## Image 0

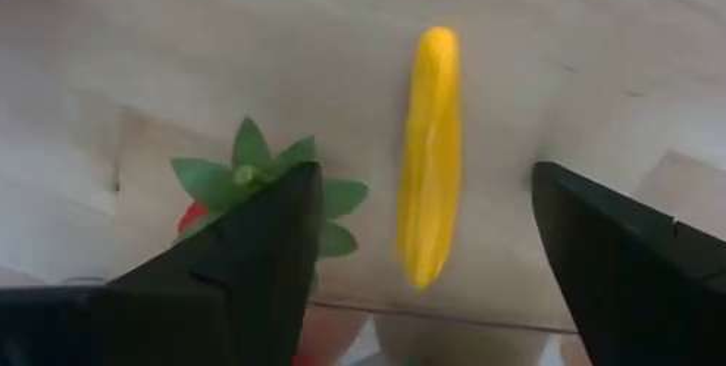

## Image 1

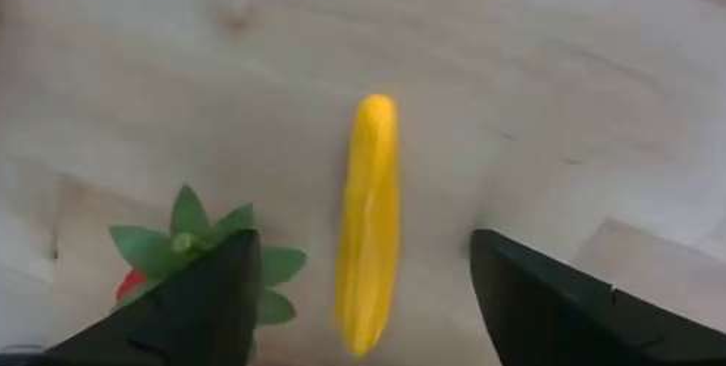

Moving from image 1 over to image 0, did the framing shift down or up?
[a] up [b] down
b
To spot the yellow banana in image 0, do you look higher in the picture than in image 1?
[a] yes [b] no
a
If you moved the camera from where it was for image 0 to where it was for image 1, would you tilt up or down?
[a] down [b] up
b
